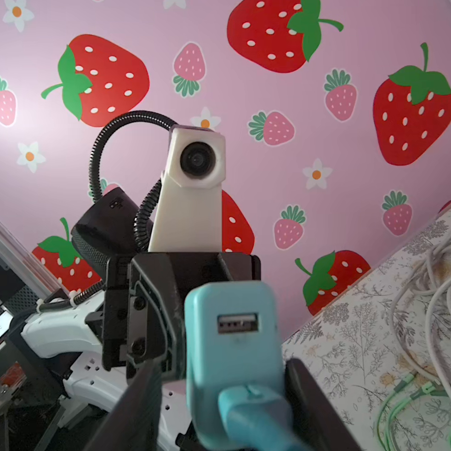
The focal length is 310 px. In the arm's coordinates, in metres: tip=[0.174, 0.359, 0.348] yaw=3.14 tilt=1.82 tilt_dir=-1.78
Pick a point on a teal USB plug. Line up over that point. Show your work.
Teal USB plug: pixel (256, 415)
Where the gripper would land: below the image
Gap right in the image ≈ 0.010 m
Gap up in the image ≈ -0.017 m (measured parallel to the ground, though from here the point appears above the landing spot)
Image right, in the arm's axes = (cos(yaw), sin(yaw)) = (cos(3.14), sin(3.14)) = (-1.000, 0.002)
Image up, in the arm's axes = (-sin(yaw), cos(yaw)) = (-0.002, -1.000)
Move = gap right · image right + gap up · image up = 0.010 · (-1.000, 0.002) + (-0.017) · (-0.002, -1.000) = (-0.010, 0.017) m
New position = tip + move = (0.174, 0.359) + (-0.010, 0.017) = (0.164, 0.376) m
Length of the move = √((-0.010)² + 0.017²) = 0.01972 m
Lined up before the move (within 0.02 m)? 0.01972 < 0.02, so yes
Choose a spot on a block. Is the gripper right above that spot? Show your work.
Block: pixel (230, 345)
Where the gripper would land: below the image
Gap right in the image ≈ 0.012 m
Gap up in the image ≈ -0.008 m (measured parallel to the ground, though from here the point appears above the landing spot)
Image right, in the arm's axes = (cos(yaw), sin(yaw)) = (cos(3.14), sin(3.14)) = (-1.000, 0.002)
Image up, in the arm's axes = (-sin(yaw), cos(yaw)) = (-0.002, -1.000)
Move = gap right · image right + gap up · image up = 0.012 · (-1.000, 0.002) + (-0.008) · (-0.002, -1.000) = (-0.012, 0.008) m
New position = tip + move = (0.174, 0.359) + (-0.012, 0.008) = (0.162, 0.367) m
Length of the move = √((-0.012)² + 0.008²) = 0.014 m
Lined up (within 0.02 m)? 0.014 < 0.02, so yes
